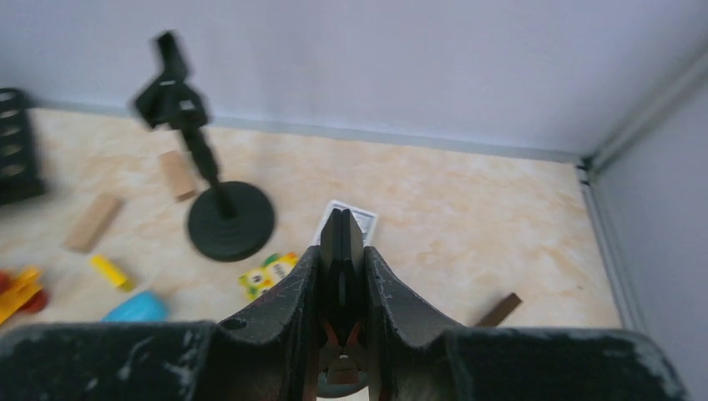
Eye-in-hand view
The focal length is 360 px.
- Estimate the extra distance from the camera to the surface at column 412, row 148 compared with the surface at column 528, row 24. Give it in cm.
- The surface at column 412, row 148 sits deeper in the scene than the surface at column 528, row 24, by 13.7 cm.
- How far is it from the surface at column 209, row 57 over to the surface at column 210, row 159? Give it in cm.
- distance from the surface at column 209, row 57 to the surface at column 210, row 159 is roughly 21.2 cm
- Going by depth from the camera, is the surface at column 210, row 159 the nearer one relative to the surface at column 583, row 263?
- yes
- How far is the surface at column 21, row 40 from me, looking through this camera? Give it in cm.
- In this image, the depth of the surface at column 21, row 40 is roughly 47.5 cm.
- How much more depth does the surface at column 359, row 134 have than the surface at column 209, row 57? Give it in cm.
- Relative to the surface at column 209, row 57, the surface at column 359, row 134 is further back by 7.7 cm.
